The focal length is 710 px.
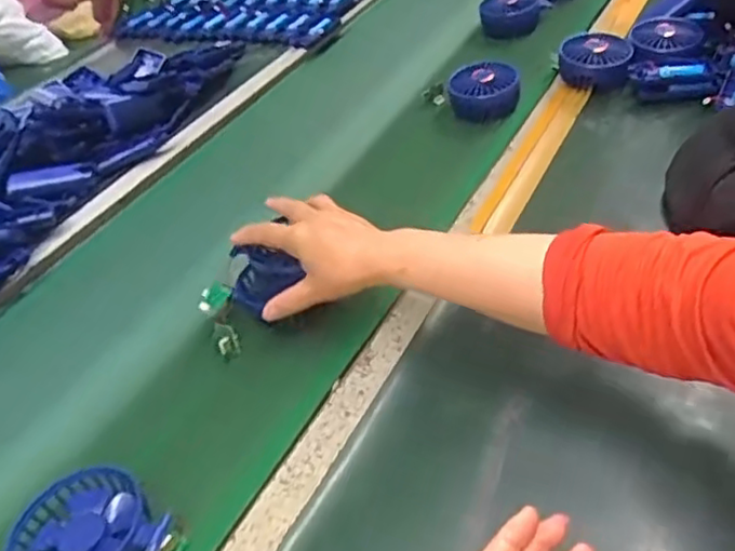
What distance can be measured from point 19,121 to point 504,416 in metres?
0.698

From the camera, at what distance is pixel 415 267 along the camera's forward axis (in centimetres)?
53.6

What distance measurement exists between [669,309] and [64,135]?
2.461 feet

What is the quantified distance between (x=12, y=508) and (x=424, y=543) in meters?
0.447

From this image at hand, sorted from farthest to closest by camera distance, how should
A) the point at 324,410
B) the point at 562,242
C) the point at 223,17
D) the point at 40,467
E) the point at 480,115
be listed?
the point at 223,17
the point at 480,115
the point at 40,467
the point at 324,410
the point at 562,242

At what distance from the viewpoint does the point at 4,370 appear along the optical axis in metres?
0.731

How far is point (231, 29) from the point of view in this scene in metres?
1.113

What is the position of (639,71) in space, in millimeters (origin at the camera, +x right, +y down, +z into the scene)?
(311, -233, 769)

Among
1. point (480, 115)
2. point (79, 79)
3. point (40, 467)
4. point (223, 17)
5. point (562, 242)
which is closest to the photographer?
point (562, 242)

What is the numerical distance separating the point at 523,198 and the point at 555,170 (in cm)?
4.5

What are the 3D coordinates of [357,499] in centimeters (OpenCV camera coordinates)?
(-0.5, 15.2, 49.6)

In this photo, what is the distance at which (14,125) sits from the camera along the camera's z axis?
87.6 cm

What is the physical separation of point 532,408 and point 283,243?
245mm

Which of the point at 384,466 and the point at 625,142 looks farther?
the point at 625,142

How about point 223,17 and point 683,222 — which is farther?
point 223,17

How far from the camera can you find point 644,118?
761 mm

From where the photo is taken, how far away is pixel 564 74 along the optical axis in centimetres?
79.7

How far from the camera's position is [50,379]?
754 mm

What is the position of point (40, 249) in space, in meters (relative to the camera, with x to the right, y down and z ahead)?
(-0.345, -0.030, 0.800)

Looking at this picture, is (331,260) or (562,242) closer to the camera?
(562,242)

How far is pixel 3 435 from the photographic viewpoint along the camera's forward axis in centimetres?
72.6

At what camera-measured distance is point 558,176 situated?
0.709 m

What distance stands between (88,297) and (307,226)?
334 mm
